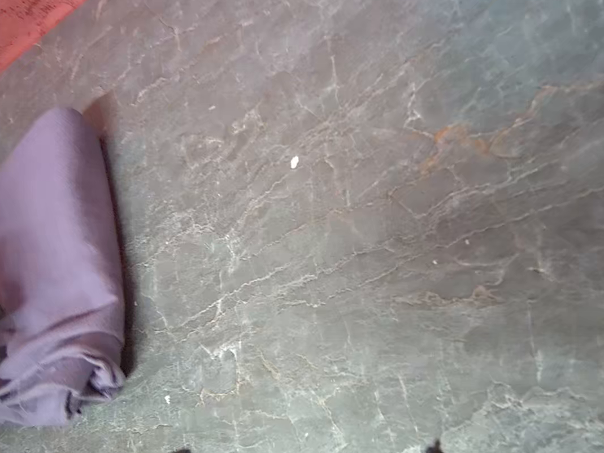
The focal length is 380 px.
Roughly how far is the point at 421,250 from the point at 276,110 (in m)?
0.145

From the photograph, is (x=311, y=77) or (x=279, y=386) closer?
(x=279, y=386)

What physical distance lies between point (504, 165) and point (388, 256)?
0.237 ft

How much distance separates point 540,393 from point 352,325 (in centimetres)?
9.4

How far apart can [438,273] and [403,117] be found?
0.089 metres

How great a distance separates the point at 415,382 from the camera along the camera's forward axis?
0.624ft

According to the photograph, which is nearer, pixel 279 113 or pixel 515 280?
pixel 515 280

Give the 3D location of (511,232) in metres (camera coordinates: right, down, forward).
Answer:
(0.103, 0.003, 0.187)

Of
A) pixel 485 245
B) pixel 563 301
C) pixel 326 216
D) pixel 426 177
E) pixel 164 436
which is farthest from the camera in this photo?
pixel 164 436

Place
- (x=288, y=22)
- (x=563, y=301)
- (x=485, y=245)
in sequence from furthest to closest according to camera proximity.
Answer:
(x=288, y=22) > (x=485, y=245) > (x=563, y=301)

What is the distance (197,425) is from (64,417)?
125 mm

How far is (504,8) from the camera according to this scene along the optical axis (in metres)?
0.216

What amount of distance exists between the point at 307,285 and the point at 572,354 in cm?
13.7

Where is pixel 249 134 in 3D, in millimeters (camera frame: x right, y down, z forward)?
(-39, -63, 290)

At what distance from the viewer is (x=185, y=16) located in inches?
14.37

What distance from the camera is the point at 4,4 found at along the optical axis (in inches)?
19.86

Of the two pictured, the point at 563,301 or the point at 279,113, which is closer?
the point at 563,301

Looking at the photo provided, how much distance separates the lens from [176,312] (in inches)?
11.30

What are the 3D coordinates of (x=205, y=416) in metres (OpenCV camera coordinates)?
(-0.066, 0.121, 0.250)

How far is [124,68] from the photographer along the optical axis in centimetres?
39.9

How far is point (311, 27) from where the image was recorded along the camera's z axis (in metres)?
0.284

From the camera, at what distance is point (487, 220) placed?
0.194m

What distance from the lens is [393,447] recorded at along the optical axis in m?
0.187
